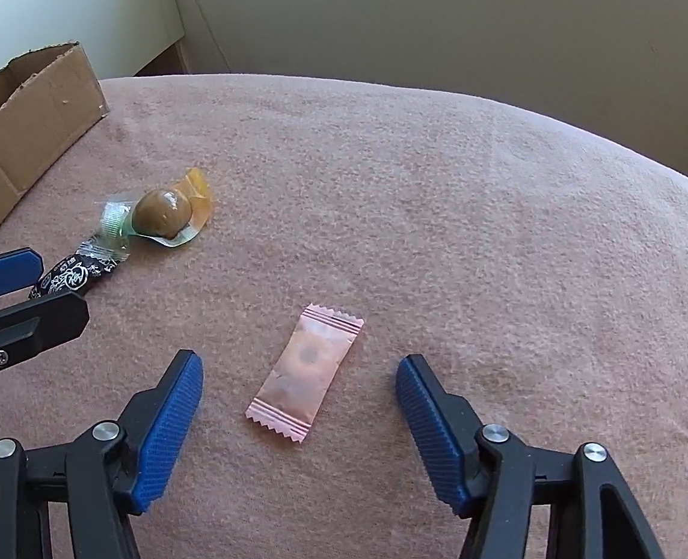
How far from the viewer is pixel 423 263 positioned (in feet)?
0.48

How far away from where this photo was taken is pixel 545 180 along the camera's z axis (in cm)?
17.3

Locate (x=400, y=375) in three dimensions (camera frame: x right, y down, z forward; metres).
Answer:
(0.019, 0.031, 0.117)

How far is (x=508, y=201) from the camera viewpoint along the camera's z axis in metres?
0.17

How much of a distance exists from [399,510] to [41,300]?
0.13m

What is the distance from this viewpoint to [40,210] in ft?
0.55

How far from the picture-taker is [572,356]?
0.407 ft

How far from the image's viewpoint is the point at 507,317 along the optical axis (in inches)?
5.27

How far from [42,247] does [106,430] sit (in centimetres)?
15.0

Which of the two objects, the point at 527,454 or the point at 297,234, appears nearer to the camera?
the point at 527,454

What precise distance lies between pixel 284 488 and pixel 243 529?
0.064 feet

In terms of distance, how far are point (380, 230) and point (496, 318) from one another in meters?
0.06

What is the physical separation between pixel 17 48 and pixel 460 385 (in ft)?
1.95

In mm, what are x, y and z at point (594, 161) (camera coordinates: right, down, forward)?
(158, -69, 183)

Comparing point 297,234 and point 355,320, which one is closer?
point 355,320

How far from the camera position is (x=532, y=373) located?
4.78 inches

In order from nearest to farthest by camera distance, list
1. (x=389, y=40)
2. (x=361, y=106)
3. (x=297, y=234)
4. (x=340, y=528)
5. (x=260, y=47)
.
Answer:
(x=340, y=528) → (x=297, y=234) → (x=361, y=106) → (x=389, y=40) → (x=260, y=47)

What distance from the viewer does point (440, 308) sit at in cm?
13.6

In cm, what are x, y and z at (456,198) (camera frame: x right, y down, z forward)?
(5.3, -3.7, 16.6)

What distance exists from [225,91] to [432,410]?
23.3cm

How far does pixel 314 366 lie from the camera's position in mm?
123

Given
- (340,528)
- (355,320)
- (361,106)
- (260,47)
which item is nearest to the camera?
(340,528)
